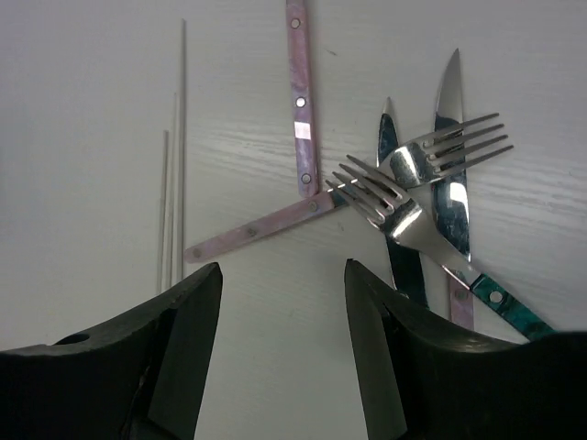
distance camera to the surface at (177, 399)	9.3 centimetres
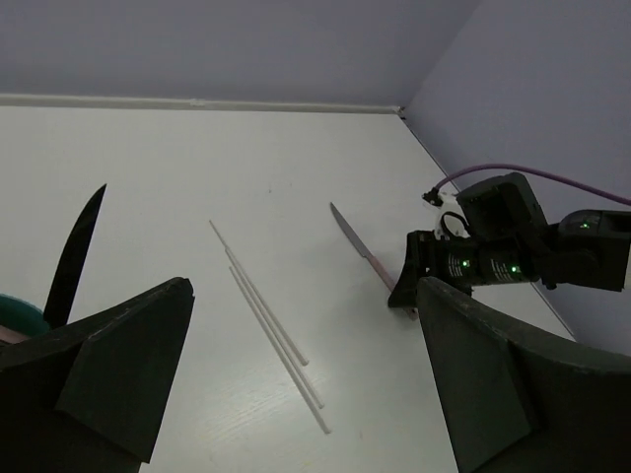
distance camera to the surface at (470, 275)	44.7 centimetres
